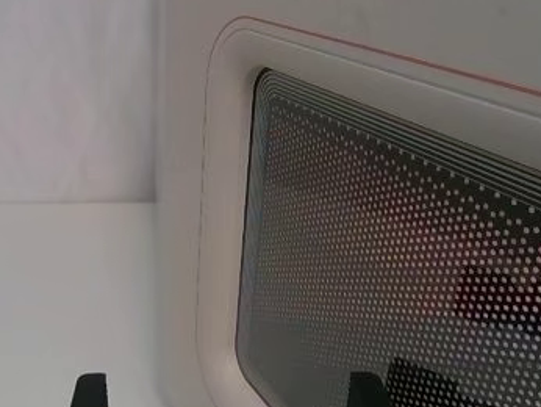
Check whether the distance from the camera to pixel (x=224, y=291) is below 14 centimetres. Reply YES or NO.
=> NO
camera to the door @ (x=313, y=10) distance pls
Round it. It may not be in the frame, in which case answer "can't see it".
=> The picture puts the door @ (x=313, y=10) at a depth of 18 centimetres.
